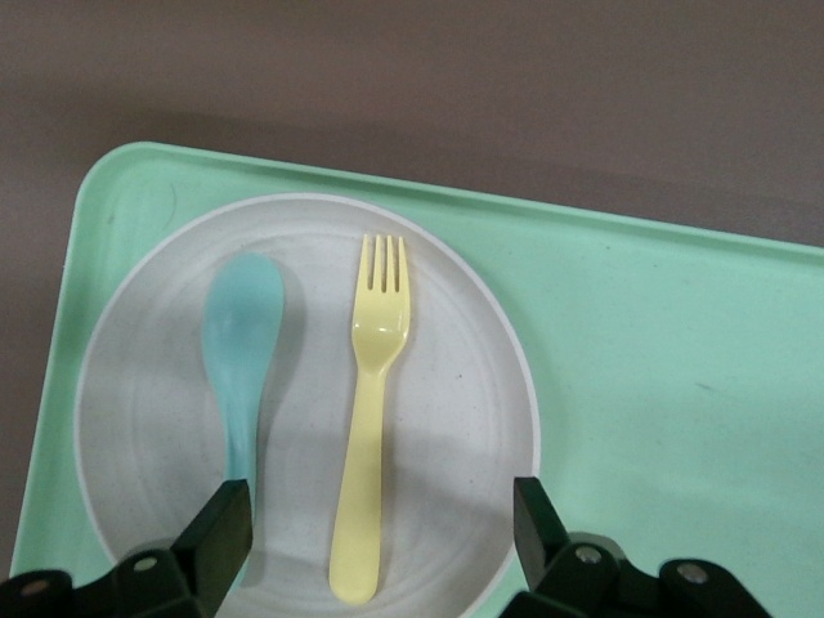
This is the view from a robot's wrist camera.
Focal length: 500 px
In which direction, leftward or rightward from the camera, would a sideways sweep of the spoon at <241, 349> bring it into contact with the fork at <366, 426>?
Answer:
Rightward.
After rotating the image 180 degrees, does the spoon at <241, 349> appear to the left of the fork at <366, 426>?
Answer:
No.
